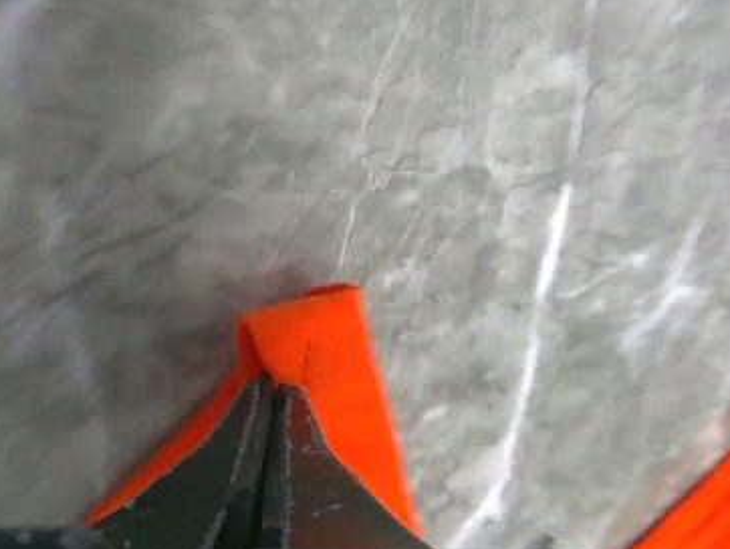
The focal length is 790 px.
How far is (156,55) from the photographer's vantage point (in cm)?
13.7

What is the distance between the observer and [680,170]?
0.24 meters

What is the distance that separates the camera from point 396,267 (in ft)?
0.61

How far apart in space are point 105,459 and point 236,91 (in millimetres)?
78

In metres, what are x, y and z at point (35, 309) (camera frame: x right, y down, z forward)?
(-0.060, 0.006, 0.139)

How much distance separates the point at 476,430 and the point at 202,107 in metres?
0.12

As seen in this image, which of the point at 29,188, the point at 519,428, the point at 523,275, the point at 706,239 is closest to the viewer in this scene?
the point at 29,188

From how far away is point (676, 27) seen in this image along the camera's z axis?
21.3cm

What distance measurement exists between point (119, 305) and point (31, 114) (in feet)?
0.13

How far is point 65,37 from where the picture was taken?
127 millimetres

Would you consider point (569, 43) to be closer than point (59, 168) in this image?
No

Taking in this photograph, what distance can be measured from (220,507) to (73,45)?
8.4 cm

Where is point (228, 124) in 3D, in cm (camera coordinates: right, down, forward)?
(-2.6, -2.8, 14.9)

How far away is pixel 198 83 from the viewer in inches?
5.64

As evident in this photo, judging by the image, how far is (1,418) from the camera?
5.55 inches

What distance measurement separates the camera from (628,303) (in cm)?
24.3

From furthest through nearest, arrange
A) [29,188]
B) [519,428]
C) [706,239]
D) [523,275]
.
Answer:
1. [706,239]
2. [519,428]
3. [523,275]
4. [29,188]

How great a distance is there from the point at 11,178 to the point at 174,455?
6.7 cm

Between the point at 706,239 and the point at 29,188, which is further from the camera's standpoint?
the point at 706,239

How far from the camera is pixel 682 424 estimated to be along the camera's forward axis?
287 millimetres

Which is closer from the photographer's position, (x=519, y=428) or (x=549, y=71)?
(x=549, y=71)

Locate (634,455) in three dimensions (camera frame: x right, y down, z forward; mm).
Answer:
(92, 62, 275)
